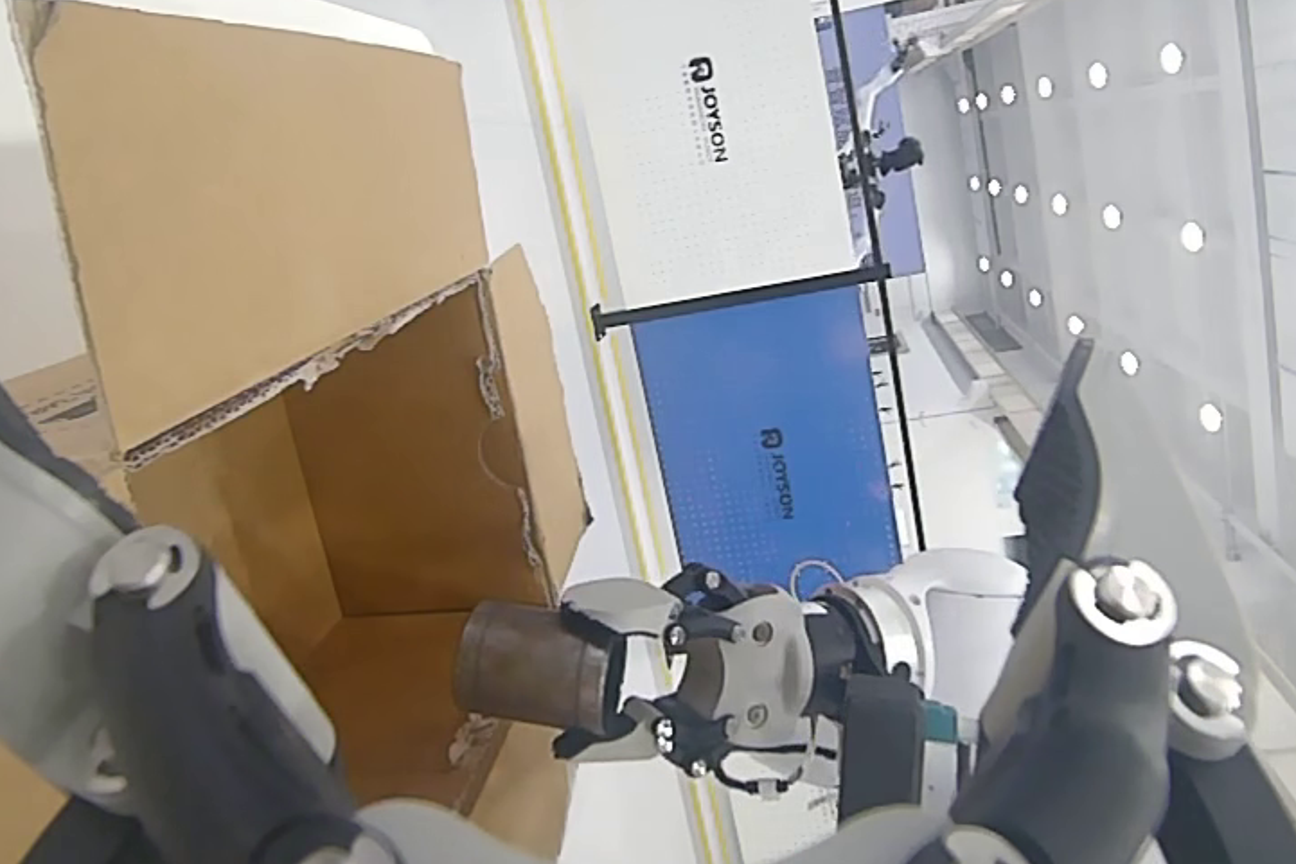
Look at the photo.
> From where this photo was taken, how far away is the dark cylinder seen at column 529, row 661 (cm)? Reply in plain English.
The distance between the lens and the dark cylinder seen at column 529, row 661 is 38.0 cm.
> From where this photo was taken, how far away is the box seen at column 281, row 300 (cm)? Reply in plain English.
The distance between the lens and the box seen at column 281, row 300 is 29.9 cm.
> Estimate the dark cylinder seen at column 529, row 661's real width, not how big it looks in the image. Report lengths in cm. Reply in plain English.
The real-world width of the dark cylinder seen at column 529, row 661 is close to 4.8 cm.
